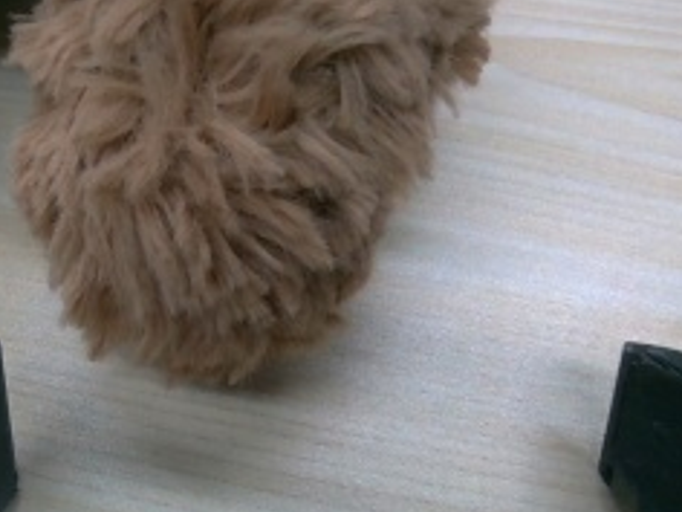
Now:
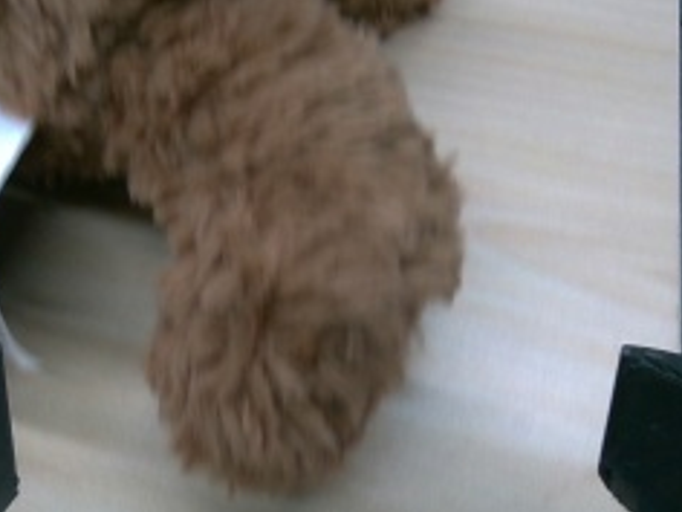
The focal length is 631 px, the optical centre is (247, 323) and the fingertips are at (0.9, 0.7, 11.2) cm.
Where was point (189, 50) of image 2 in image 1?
out of view
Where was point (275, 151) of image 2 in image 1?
out of view
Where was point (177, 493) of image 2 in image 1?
[85, 384]
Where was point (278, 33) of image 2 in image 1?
out of view
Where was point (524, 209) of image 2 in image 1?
[533, 20]
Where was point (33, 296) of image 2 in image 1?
out of view
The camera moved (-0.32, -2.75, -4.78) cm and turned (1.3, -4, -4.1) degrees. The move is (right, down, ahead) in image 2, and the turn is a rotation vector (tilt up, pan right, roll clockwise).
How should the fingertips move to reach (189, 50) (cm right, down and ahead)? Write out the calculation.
Match in image 1: out of view, so can't triangulate
Depth ≈ 14.5 cm
Right of the camera = (x − centre x) × depth / focal length = (189 − 247) × 14.5 / 631 = -1.3 cm
Down from the camera = (y − centre y) × depth / focal length = (50 − 323) × 14.5 / 631 = -6.3 cm
From the fingertips = (right, down, depth) − fingertips = (-1.3, -6.3, 14.5) − (0.9, 0.7, 11.2) = (-2.2, -7.0, 3.3) cm
Between the fingers? no
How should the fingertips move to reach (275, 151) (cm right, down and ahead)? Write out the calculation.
Match in image 1: out of view, so can't triangulate
Depth ≈ 13.7 cm
Right of the camera = (x − centre x) × depth / focal length = (275 − 247) × 13.7 / 631 = 0.6 cm
Down from the camera = (y − centre y) × depth / focal length = (151 − 323) × 13.7 / 631 = -3.7 cm
From the fingertips = (right, down, depth) − fingertips = (0.6, -3.7, 13.7) − (0.9, 0.7, 11.2) = (-0.3, -4.4, 2.5) cm
Between the fingers? no
